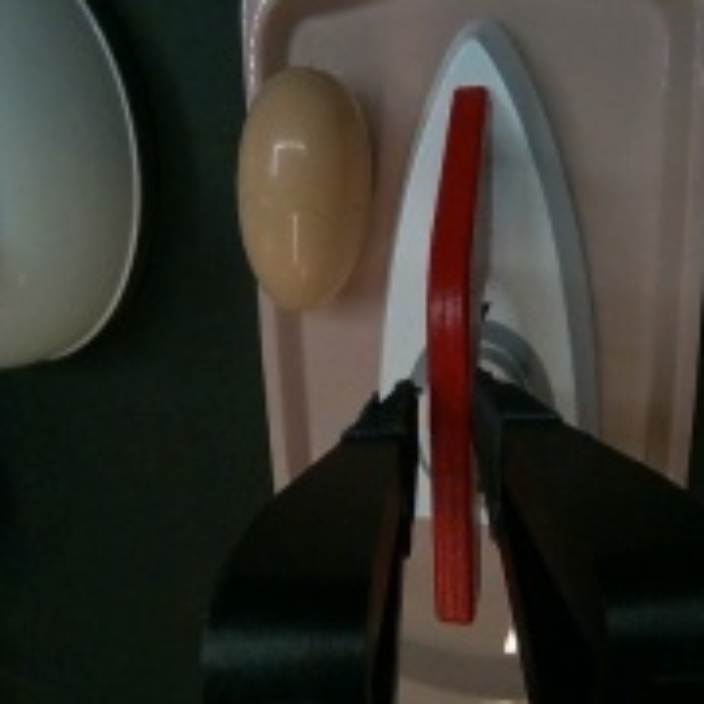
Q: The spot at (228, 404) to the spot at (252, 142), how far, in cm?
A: 10.2 centimeters
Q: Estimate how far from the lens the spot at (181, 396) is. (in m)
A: Around 0.277 meters.
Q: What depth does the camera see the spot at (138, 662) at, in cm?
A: Estimated at 32.2 centimeters.
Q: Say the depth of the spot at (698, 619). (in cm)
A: That's 6.8 centimeters.
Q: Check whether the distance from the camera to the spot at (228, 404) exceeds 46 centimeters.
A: nope
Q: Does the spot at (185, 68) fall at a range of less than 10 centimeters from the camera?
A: nope
